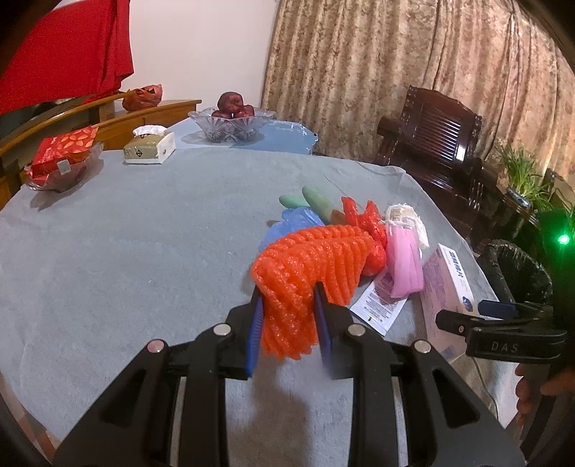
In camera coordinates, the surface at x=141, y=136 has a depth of 41 cm.
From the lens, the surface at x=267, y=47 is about 183 cm away.
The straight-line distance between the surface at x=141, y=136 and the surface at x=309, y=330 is 56 cm.
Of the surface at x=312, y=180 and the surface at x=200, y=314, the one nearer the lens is the surface at x=200, y=314.
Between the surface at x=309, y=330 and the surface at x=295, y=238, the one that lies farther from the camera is the surface at x=295, y=238.
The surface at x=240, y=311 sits 9 cm from the camera.
